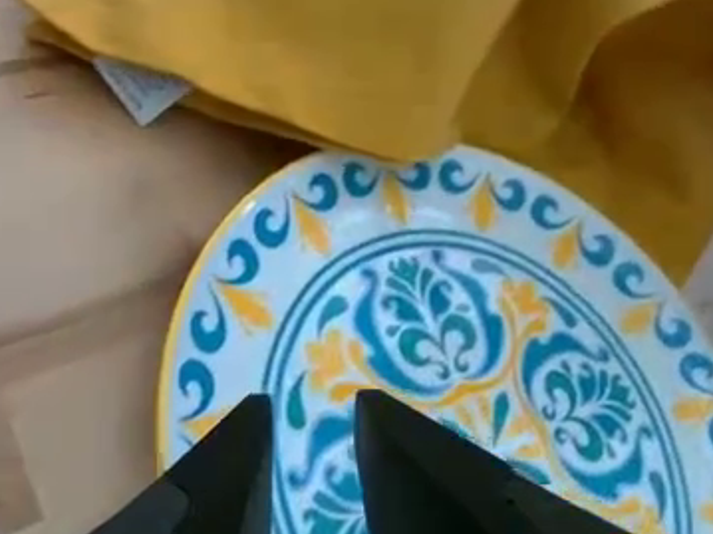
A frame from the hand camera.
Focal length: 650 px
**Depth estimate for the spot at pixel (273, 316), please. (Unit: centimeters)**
about 17.9 cm

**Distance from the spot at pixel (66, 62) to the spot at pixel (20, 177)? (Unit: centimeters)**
about 4.5 cm

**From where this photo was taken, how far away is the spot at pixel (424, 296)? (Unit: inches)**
about 8.4 in

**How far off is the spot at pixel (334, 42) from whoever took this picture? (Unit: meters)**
about 0.196 m

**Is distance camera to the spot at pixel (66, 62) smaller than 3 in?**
no

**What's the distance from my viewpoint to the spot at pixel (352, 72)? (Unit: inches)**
about 7.7 in

